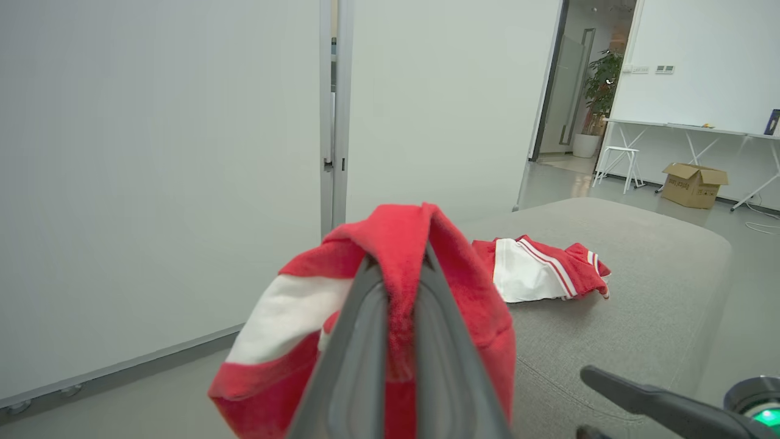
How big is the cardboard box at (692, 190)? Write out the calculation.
Actual span ≈ 34.2 cm
Edges: (689, 206), (697, 166)
Apparent span = √((697 − 689)² + (206 − 166)²) = 41 px
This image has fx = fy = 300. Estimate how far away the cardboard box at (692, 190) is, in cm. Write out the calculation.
Depth = focal length × actual span / apparent span = 300 × 34.2 / 41 = 250.2 cm
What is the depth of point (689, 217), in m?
2.218
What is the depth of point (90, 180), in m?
0.520
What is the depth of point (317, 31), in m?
0.687
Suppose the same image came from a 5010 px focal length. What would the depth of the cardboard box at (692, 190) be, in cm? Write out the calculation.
Depth = focal length × actual span / apparent span = 5010 × 34.2 / 41 = 4179.1 cm
